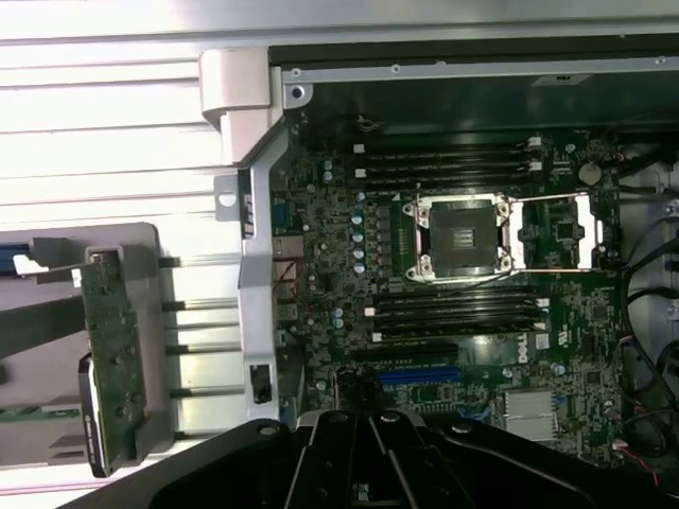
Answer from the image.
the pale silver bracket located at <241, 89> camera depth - 0.205 m.
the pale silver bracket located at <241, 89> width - 0.041 m.
